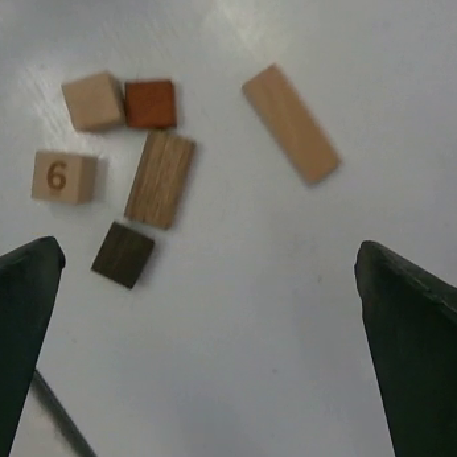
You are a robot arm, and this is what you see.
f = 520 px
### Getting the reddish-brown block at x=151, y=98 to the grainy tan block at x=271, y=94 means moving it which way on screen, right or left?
right

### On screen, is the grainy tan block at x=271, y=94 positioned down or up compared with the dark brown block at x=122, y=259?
up

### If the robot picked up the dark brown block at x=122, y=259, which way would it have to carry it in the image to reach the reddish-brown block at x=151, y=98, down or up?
up

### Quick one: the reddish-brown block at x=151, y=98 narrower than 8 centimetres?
yes

